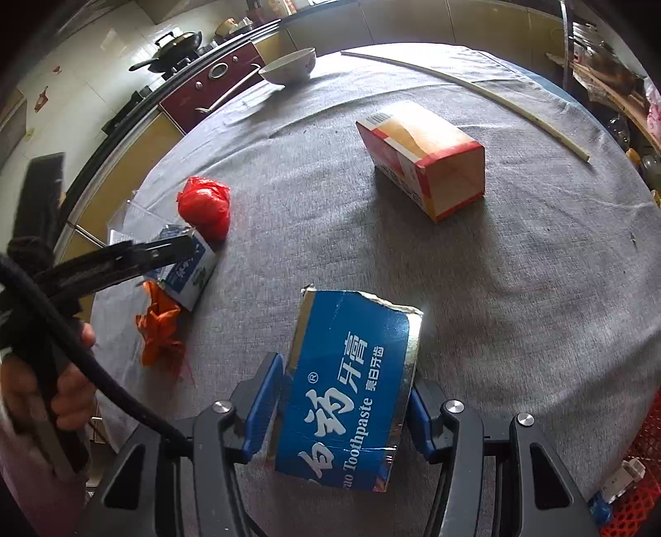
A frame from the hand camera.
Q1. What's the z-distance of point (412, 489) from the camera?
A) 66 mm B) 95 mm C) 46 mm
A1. B

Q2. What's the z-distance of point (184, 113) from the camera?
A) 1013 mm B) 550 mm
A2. B

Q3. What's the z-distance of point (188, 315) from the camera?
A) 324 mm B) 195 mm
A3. B

